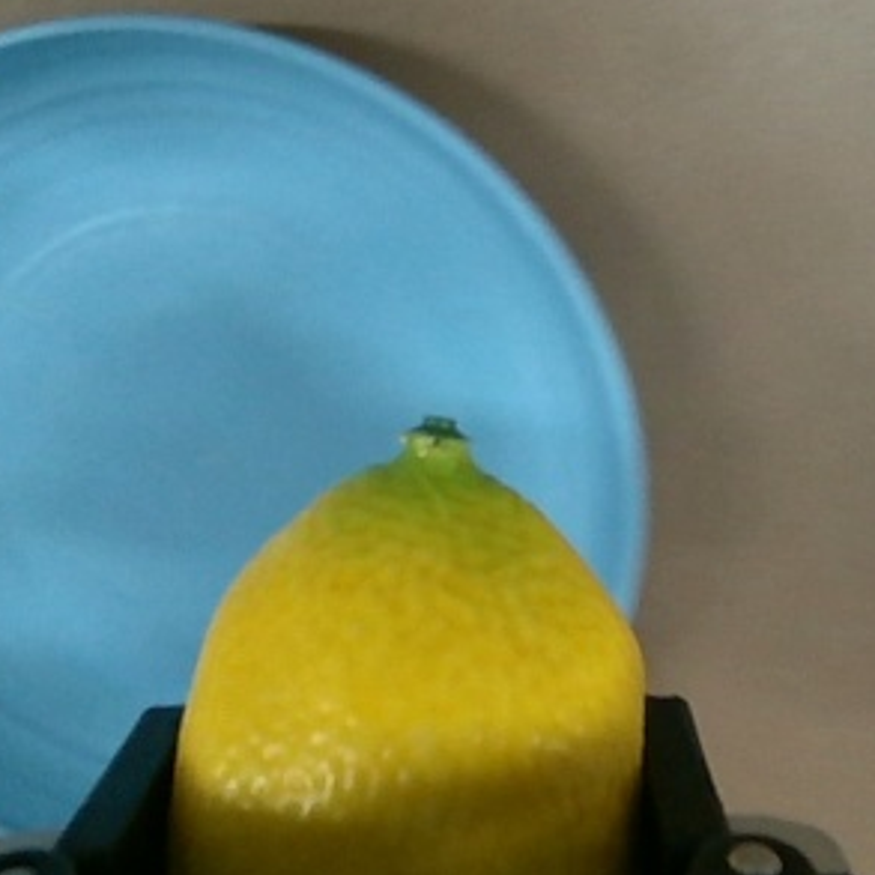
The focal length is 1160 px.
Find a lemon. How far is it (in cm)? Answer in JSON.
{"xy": [413, 736], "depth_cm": 11.9}
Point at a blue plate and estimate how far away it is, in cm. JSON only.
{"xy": [114, 282], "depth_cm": 25.1}
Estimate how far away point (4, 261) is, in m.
0.25
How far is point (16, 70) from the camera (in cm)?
22.6
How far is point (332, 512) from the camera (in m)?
0.14
